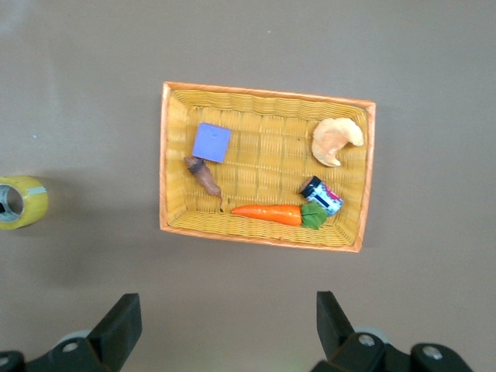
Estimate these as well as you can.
Tell me if the yellow tray would slide into a 760mm opening without touching the sides.
yes
I'd like the distance from the camera to the yellow tray. Tell me briefly.
Maybe 620mm.
What's the z-distance of the yellow tape roll from the camera? Tell me briefly.
613mm, roughly.
